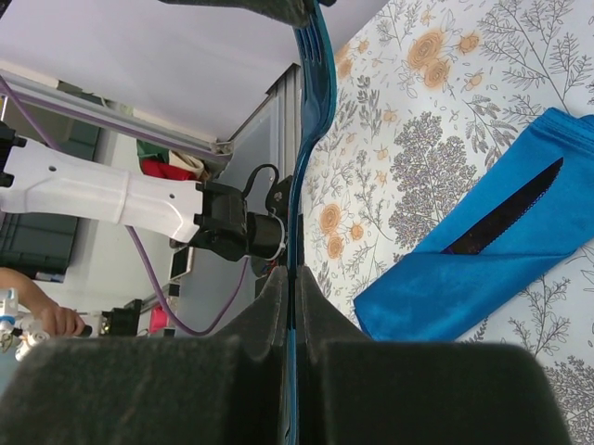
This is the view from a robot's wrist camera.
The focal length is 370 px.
[request] How wide is the knife where the fingers would close on it? (Unit: meters) Round it.
[reply] 0.02
[request] how far away is the napkin from the camera in this shot
(Unit: meters) Round it.
[reply] 0.30
[request] What depth would a depth sensor at the camera report for the knife? (Unit: meters) Round it.
[reply] 0.28
[request] Next, the distance between the knife seen at 512,209 and the light-blue fork seen at 318,92. (Unit: meters) Round it.
[reply] 0.24
